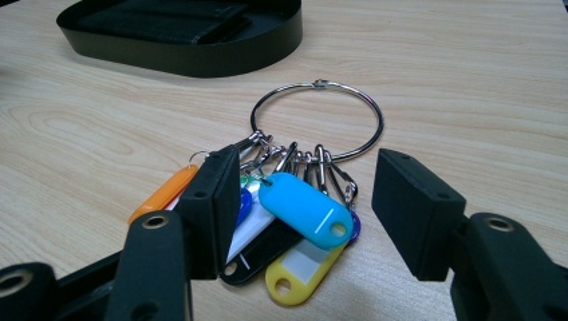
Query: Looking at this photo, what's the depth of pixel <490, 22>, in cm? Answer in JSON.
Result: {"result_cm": 28.5}
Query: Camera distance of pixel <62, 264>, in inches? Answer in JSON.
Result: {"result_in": 5.6}
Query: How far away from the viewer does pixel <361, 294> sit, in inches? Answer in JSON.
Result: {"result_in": 4.8}
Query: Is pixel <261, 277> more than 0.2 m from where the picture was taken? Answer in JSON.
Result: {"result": false}
